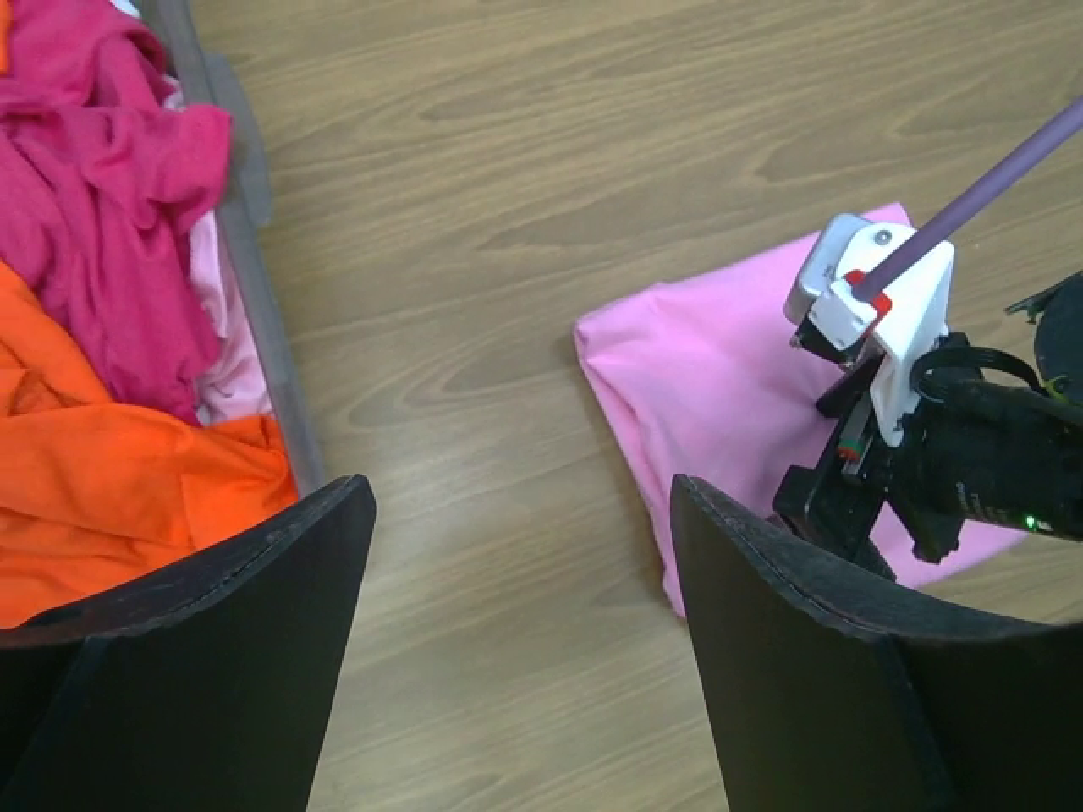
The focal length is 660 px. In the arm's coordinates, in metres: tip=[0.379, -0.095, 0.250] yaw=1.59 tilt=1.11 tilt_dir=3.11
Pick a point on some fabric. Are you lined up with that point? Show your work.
Fabric: pixel (110, 173)
Spot straight below the gripper: (502, 533)
Gap right in the picture: about -0.180 m
Gap up in the picture: about 0.157 m
Picture right, in the arm's axes = (cos(yaw), sin(yaw)) = (cos(1.59), sin(1.59)) = (-0.019, 1.000)
Picture up, in the arm's axes = (-sin(yaw), cos(yaw)) = (-1.000, -0.019)
Move = gap right * picture right + gap up * picture up = -0.180 * (-0.019, 1.000) + 0.157 * (-1.000, -0.019) = (-0.154, -0.183) m
New position = tip + move = (0.379, -0.095) + (-0.154, -0.183) = (0.225, -0.278) m
Distance to move = sqrt((-0.154)^2 + (-0.183)^2) = 0.239 m
Lined up (within 0.02 m)? 0.239 >= 0.02, so no
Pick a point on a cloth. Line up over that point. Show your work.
Cloth: pixel (701, 384)
Spot straight below the gripper: (502, 533)
Gap right in the picture: about 0.121 m
Gap up in the picture: about 0.088 m
Picture right, in the arm's axes = (cos(yaw), sin(yaw)) = (cos(1.59), sin(1.59)) = (-0.019, 1.000)
Picture up, in the arm's axes = (-sin(yaw), cos(yaw)) = (-1.000, -0.019)
Move = gap right * picture right + gap up * picture up = 0.121 * (-0.019, 1.000) + 0.088 * (-1.000, -0.019) = (-0.090, 0.119) m
New position = tip + move = (0.379, -0.095) + (-0.090, 0.119) = (0.289, 0.024) m
Distance to move = sqrt((-0.090)^2 + 0.119^2) = 0.149 m
Lined up before moving (within 0.02 m)? 0.149 >= 0.02, so no
